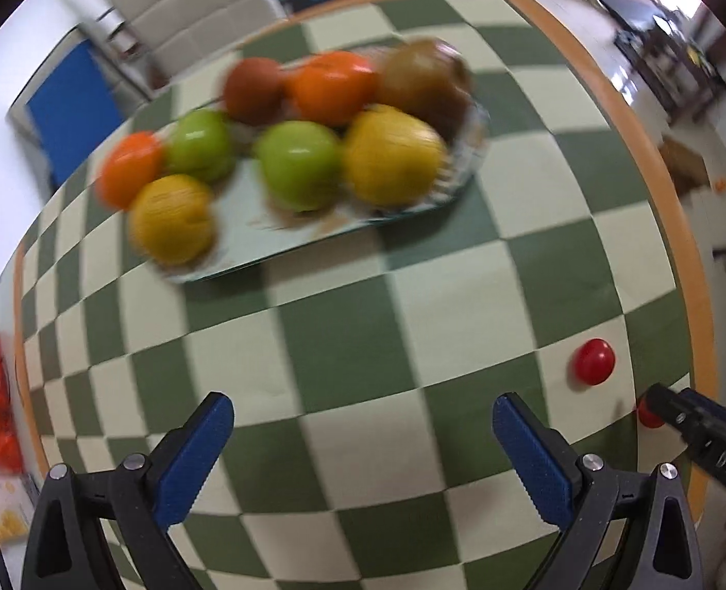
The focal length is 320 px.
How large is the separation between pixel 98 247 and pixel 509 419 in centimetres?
38.8

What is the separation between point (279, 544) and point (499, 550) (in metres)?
0.173

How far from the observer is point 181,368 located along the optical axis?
0.715 feet

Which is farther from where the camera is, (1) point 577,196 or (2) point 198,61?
(2) point 198,61

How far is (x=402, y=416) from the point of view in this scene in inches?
7.49

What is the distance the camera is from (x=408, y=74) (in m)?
0.150

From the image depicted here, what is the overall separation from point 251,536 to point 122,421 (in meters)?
0.164

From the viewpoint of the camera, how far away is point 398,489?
18.4 cm

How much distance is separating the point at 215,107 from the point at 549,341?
35.1 centimetres

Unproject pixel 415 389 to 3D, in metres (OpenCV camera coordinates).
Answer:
(0.033, 0.060, 0.191)

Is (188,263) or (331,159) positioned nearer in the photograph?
(331,159)

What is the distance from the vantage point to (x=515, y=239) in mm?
194

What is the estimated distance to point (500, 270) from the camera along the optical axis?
0.633ft

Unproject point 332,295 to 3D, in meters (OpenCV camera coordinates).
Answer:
(-0.020, 0.000, 0.207)

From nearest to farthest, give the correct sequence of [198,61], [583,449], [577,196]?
[583,449] → [577,196] → [198,61]

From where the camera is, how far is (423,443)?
18.6 cm

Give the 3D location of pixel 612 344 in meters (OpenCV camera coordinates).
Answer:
(0.179, 0.034, 0.173)

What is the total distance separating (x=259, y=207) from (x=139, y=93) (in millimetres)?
975

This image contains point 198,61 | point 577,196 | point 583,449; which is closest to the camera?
point 583,449

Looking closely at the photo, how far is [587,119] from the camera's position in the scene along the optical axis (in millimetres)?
194

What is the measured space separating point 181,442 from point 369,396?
0.446 feet

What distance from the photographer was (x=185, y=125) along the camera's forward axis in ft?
0.593
